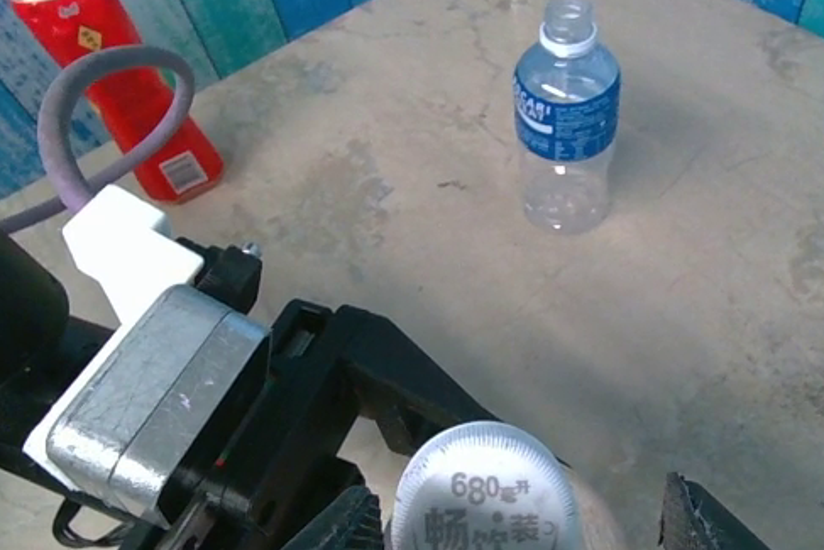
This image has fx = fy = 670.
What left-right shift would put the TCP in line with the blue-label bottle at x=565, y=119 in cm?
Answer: 2.6 cm right
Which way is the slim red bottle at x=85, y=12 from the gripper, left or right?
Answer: left
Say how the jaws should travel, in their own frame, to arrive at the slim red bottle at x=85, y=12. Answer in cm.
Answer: 25.8 cm left, 4.0 cm up and 34.7 cm forward
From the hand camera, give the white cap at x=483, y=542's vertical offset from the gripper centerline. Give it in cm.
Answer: 0.3 cm down
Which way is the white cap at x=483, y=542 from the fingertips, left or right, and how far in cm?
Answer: 0.6 cm left
